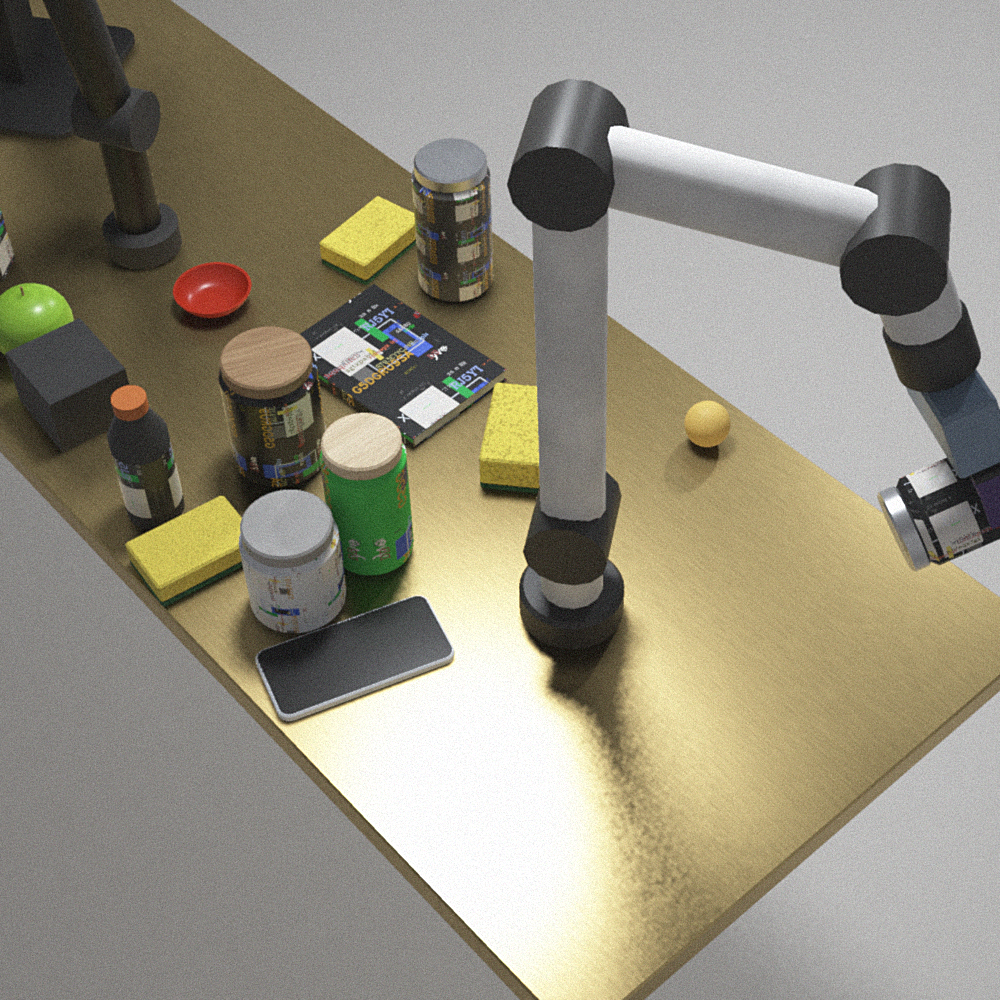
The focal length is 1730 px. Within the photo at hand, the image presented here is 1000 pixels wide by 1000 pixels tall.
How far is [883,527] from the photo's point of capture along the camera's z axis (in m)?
1.55

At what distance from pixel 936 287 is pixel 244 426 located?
2.177 feet

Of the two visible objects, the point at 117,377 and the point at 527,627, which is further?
the point at 117,377

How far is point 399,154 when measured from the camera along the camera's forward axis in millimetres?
3446

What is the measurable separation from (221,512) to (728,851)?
537 millimetres

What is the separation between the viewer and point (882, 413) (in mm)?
2938

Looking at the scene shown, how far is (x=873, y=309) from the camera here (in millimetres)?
1137

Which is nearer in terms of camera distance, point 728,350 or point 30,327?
point 30,327

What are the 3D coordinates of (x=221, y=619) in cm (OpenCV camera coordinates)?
(-24.0, 10.3, 149.3)

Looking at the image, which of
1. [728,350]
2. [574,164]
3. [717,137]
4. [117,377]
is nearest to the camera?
[574,164]

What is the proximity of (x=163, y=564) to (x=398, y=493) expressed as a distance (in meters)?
0.22

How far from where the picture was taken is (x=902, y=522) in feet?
4.15

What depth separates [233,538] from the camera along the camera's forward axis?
151.8 cm

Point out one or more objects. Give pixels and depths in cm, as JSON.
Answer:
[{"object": "bowl", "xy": [212, 289], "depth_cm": 177.5}, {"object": "ball", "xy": [707, 423], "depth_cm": 158.7}]

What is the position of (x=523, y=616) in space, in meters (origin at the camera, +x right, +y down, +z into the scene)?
(0.020, 0.099, 1.471)

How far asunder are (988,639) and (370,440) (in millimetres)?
547

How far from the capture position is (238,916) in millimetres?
2329

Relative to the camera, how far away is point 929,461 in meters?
2.86
